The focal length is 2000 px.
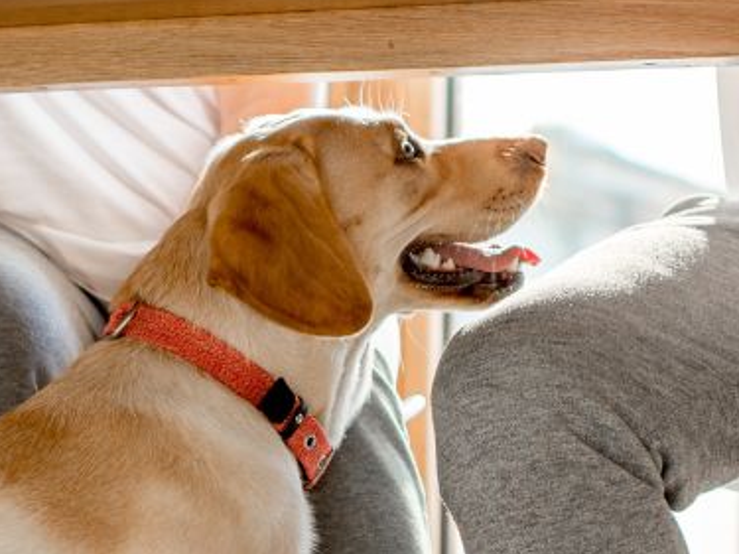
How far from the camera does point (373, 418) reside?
188cm

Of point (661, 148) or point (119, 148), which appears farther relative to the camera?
point (661, 148)

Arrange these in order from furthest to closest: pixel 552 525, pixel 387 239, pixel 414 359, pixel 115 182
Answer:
pixel 414 359 → pixel 115 182 → pixel 387 239 → pixel 552 525

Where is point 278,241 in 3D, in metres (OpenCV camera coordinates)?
(-0.07, -0.03, 1.51)

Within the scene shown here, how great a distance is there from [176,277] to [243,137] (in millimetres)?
188

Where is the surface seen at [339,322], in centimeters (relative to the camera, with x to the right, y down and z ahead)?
(-2, 3, 149)

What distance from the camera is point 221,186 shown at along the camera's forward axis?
1649mm

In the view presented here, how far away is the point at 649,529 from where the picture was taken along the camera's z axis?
140 centimetres

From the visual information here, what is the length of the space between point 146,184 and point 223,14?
1.72ft

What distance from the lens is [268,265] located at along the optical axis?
4.92 ft

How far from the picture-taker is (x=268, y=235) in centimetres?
151

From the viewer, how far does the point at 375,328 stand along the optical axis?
68.3 inches

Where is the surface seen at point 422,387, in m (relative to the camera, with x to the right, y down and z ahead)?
(0.08, 0.16, 2.92)

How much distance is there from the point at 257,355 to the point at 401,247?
20 cm

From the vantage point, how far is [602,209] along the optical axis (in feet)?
10.2

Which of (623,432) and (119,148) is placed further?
(119,148)

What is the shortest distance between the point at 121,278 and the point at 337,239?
1.64 ft

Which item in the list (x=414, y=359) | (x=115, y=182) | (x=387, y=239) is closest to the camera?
(x=387, y=239)

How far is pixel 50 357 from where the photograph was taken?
1.81 m

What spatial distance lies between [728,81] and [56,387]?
774 millimetres

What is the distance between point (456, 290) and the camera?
1761 millimetres

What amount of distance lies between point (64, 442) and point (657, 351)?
17.7 inches

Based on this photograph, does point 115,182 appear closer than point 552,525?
No
